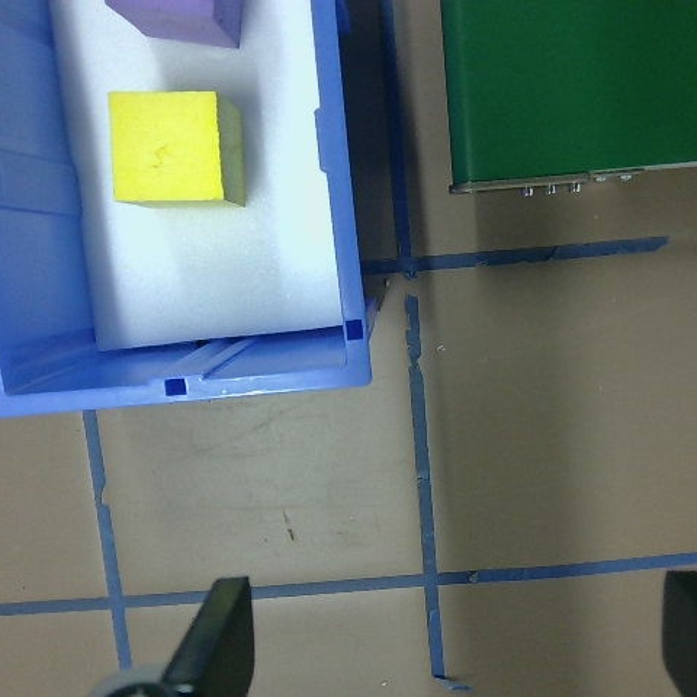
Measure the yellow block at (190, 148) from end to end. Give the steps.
Real size: about 7.7 cm
Endpoints: (111, 148), (243, 148)
Apparent size = 243 - 111 = 132 px
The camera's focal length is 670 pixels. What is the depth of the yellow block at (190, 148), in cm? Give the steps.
Depth = focal length * real size / apparent size = 670 * 7.7 / 132 = 39.1 cm
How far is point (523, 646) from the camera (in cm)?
51.6
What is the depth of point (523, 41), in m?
0.39
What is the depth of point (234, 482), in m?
0.50
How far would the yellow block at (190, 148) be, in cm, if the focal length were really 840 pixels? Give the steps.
Depth = focal length * real size / apparent size = 840 * 7.7 / 132 = 49.0 cm
